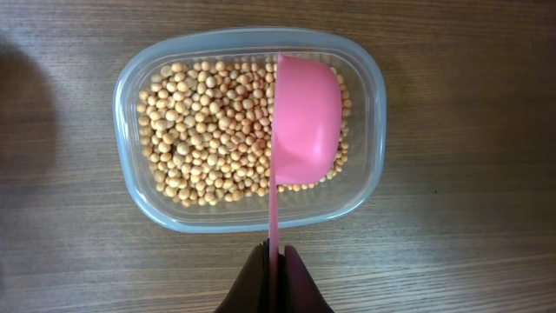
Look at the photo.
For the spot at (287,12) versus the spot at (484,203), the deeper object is the spot at (484,203).
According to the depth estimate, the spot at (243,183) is 7.9 inches from the camera.
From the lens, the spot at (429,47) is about 9.5 inches away.
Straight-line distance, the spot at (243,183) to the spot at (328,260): 5.4 inches.
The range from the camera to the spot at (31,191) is 9.1 inches.
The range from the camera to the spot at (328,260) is 10.9 inches.
